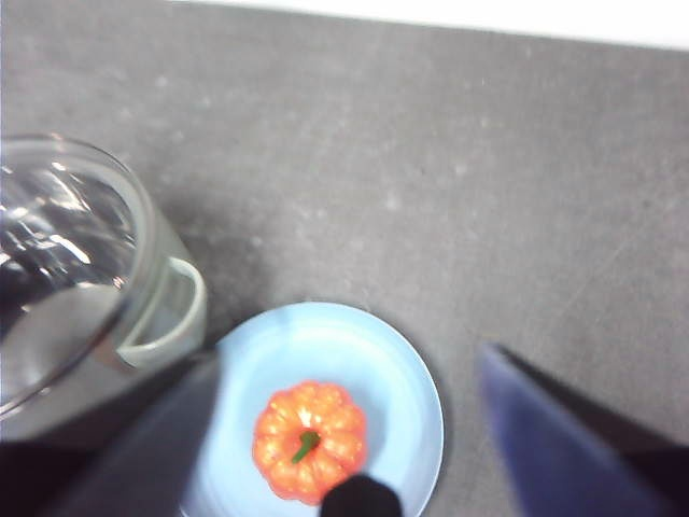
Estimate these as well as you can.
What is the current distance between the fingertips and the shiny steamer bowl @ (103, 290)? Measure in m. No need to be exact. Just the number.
0.39
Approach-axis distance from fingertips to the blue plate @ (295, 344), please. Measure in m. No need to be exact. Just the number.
0.24
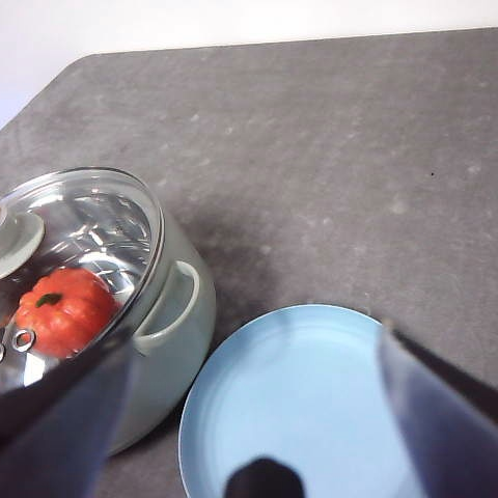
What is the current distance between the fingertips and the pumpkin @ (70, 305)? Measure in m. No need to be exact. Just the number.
0.30
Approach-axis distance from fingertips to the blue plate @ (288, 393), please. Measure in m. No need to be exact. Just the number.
0.21
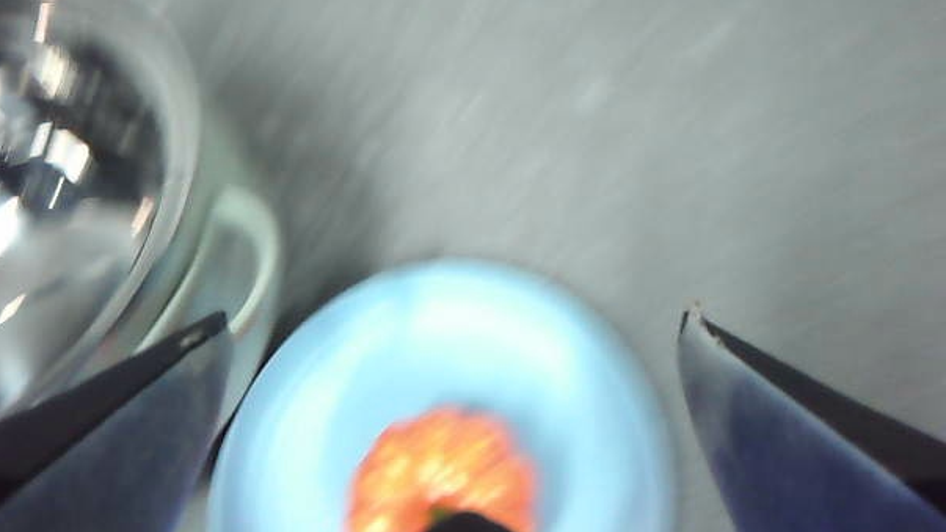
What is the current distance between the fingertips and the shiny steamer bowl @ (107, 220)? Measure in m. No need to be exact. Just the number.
0.34
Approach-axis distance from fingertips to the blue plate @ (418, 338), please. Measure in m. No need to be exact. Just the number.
0.20
